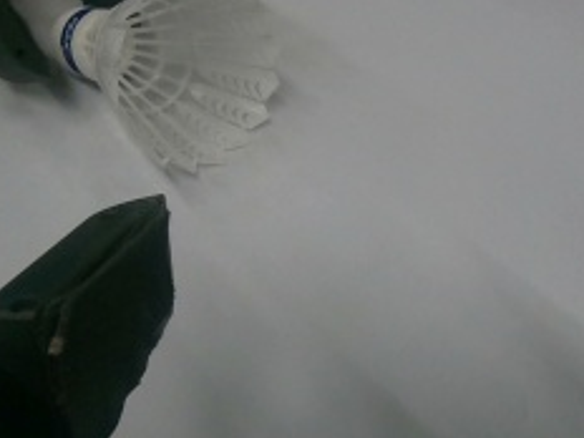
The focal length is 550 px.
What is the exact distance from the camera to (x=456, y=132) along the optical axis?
0.20m

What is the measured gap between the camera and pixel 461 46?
233 mm

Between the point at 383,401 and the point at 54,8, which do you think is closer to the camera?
the point at 383,401

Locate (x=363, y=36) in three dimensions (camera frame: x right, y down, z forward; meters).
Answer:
(0.032, -0.081, 0.236)

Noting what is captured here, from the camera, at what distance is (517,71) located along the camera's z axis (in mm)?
222

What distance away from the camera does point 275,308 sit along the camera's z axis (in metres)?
0.15

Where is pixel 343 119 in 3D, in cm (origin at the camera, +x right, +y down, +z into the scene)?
(1.9, -3.7, 20.1)

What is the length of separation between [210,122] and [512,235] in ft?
0.36

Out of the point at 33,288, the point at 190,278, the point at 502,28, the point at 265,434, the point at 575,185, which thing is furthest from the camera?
the point at 502,28

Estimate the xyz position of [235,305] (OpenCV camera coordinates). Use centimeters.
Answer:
(-1.5, 2.3, 15.1)

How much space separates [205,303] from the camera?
0.15m

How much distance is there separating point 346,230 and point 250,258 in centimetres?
3.1

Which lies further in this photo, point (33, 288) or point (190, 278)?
point (190, 278)

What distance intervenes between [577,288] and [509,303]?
2.3 cm

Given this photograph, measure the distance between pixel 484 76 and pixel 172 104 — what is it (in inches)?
4.96

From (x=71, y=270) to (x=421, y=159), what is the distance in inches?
5.55

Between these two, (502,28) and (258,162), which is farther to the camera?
(502,28)

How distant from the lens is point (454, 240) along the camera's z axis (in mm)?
166

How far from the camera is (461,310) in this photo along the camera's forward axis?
151 mm

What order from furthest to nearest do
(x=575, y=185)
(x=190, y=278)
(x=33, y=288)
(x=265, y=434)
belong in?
1. (x=575, y=185)
2. (x=190, y=278)
3. (x=265, y=434)
4. (x=33, y=288)

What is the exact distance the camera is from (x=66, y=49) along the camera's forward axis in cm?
19.5

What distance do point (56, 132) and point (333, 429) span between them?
5.35 inches

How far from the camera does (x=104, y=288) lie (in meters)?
0.07
